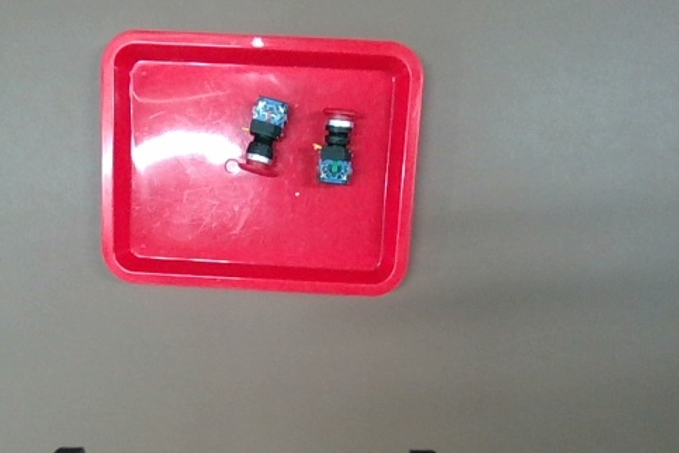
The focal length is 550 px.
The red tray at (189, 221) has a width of 13.0in.
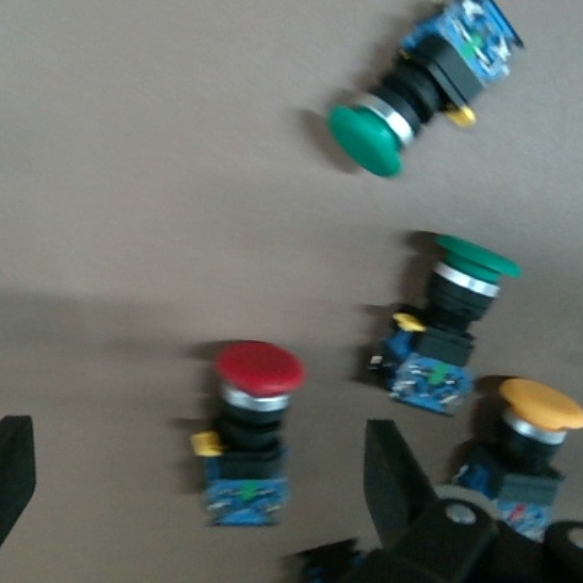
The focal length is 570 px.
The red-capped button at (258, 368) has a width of 1.5in.
